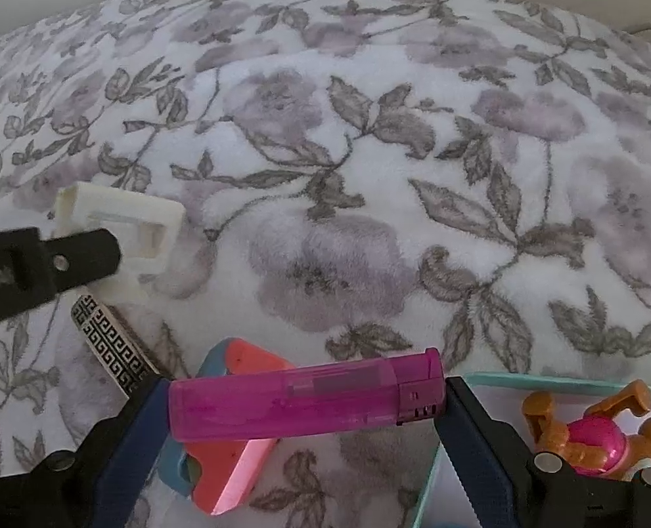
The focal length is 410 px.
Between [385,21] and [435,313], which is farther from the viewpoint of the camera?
[385,21]

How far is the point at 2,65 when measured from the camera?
1.339 ft

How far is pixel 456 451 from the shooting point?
0.097 metres

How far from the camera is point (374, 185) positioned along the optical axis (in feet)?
0.659

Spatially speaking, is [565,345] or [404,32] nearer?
[565,345]

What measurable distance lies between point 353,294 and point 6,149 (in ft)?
1.188

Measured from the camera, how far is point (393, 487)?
141 millimetres

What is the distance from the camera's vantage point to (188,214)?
0.679 feet

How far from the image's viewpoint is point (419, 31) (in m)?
0.252

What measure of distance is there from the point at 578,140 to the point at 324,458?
214 mm

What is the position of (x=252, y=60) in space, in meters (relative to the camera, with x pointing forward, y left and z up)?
(0.257, 0.050, 0.145)

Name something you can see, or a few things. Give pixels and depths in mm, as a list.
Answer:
- magenta lighter (306, 398): 108 mm

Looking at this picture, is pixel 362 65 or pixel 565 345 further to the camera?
pixel 362 65

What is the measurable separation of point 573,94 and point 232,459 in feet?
0.910

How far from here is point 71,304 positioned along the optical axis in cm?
20.0

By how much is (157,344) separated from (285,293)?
6.8 centimetres

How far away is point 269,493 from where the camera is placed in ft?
0.481

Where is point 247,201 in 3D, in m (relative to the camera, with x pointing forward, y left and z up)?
(0.195, 0.038, 0.031)
